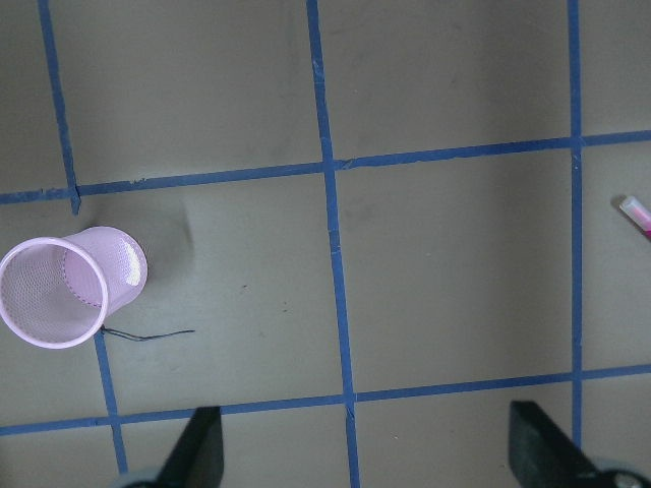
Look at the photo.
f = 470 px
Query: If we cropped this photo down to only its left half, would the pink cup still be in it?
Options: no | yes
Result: yes
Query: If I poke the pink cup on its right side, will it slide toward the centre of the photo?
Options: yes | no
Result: no
